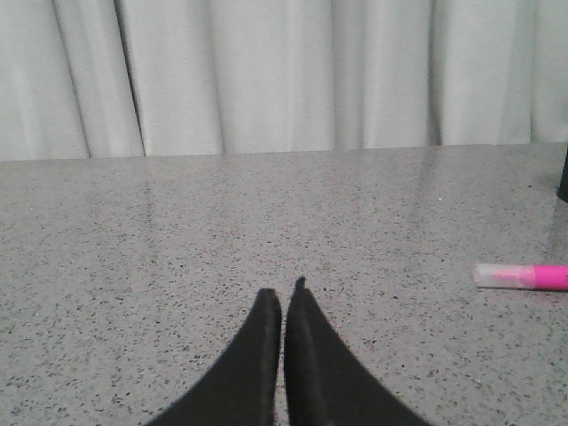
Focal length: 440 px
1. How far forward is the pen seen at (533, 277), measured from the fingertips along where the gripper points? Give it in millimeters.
roughly 151 mm
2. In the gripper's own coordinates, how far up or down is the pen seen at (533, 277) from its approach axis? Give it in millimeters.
79 mm down
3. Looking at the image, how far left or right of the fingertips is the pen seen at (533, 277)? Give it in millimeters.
165 mm right
